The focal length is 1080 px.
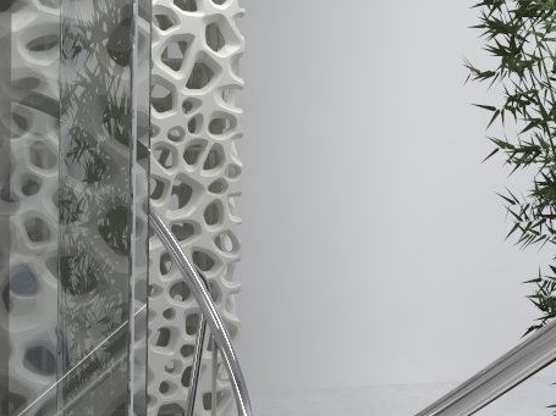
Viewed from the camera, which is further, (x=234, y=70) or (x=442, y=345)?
(x=442, y=345)

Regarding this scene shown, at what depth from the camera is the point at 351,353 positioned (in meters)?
8.47

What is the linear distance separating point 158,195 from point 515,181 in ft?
10.8

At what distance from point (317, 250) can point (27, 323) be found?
7.41 m

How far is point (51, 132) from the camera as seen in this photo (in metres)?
0.95

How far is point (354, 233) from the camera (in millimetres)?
8421

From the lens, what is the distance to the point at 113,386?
979mm

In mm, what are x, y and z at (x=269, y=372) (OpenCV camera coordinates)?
(-64, 1255, 8288)

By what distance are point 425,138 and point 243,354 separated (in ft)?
7.25

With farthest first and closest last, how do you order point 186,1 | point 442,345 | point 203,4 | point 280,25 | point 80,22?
point 442,345, point 280,25, point 186,1, point 203,4, point 80,22

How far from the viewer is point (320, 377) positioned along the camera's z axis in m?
8.41

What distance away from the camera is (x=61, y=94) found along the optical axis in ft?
3.12

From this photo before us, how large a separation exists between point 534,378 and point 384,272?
159cm

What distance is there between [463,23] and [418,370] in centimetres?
279

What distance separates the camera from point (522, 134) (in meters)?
8.77

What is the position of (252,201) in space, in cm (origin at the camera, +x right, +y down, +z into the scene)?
(-19, -5, 818)

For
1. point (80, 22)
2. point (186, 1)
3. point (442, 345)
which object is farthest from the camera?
point (442, 345)

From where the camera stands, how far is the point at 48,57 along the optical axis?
95 cm

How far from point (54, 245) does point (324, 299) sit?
7470 millimetres

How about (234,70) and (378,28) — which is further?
(378,28)

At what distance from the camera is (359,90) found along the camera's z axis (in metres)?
8.36

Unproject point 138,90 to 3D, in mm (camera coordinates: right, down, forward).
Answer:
(-124, -105, 969)

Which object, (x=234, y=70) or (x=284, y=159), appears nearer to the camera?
(x=234, y=70)
